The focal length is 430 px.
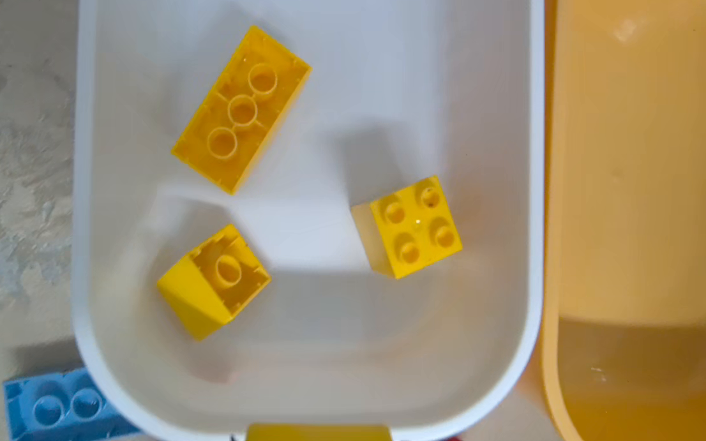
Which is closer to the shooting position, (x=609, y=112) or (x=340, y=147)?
(x=340, y=147)

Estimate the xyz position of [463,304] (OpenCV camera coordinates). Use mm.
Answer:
(47, 34, 190)

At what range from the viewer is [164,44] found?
0.19m

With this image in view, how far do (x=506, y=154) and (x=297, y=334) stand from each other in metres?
0.12

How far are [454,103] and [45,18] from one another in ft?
0.65

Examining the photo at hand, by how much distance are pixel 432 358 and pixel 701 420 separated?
0.14m

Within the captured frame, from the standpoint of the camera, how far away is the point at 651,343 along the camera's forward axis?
241 millimetres

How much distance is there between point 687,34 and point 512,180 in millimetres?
160

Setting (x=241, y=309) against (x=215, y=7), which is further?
(x=215, y=7)

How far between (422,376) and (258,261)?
8.4 cm

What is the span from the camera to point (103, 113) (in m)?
0.14

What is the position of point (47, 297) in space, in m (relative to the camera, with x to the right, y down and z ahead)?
(-0.141, 0.033, 0.187)

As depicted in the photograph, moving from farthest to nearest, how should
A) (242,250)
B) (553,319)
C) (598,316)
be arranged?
(598,316)
(242,250)
(553,319)

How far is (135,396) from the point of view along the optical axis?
0.451ft

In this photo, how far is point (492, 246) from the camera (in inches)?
7.11

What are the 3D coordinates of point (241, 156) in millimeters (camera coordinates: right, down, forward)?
(-49, -26, 181)

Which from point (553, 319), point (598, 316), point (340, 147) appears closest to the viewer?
point (553, 319)

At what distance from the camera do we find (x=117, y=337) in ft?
0.48

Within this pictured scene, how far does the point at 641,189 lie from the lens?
9.45 inches

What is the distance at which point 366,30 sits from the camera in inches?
8.51

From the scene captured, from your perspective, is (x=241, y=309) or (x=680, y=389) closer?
(x=241, y=309)

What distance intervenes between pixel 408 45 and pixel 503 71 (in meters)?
0.06

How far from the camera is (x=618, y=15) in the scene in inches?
9.30
